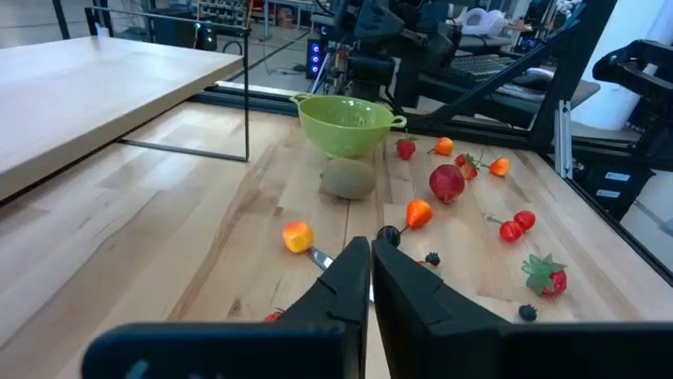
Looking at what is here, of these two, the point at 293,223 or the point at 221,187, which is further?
the point at 221,187

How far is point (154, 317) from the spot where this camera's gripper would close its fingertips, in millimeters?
231

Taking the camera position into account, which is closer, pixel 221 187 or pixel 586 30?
pixel 221 187

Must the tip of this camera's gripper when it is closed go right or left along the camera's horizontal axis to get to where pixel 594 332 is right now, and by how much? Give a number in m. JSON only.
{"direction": "right", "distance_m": 0.016}

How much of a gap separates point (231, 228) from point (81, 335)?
156 millimetres

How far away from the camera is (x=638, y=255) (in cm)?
41.6

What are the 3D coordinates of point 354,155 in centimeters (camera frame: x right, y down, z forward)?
(2.3, -5.6, 50.3)

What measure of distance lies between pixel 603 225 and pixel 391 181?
0.975 feet

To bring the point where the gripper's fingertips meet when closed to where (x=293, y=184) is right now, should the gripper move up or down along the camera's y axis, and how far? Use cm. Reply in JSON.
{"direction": "up", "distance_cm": 3.0}

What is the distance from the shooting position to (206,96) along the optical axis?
700 mm

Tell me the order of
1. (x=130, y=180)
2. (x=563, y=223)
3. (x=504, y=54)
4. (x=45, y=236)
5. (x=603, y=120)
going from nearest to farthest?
(x=45, y=236), (x=130, y=180), (x=563, y=223), (x=504, y=54), (x=603, y=120)

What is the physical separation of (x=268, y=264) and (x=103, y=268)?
0.470 feet

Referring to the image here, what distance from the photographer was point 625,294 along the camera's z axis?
352 millimetres

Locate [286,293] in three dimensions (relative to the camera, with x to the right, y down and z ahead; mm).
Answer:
(-47, 88, 301)

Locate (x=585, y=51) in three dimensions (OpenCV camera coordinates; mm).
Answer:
(445, -257, 611)

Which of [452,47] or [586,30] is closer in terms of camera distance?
[452,47]

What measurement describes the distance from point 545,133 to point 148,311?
728 millimetres

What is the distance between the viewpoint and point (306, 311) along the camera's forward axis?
2.44 inches

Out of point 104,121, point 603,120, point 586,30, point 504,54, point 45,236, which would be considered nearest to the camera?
point 104,121

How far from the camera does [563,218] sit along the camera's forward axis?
0.47 m

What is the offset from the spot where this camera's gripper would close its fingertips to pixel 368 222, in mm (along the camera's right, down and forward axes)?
(24, 16, 297)

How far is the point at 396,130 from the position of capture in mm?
696

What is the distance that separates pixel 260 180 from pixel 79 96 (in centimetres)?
23.9

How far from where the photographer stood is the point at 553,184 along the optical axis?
56.5 cm

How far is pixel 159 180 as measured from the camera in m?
0.43

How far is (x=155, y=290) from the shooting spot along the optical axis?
0.29 m

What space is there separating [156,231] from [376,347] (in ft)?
0.81
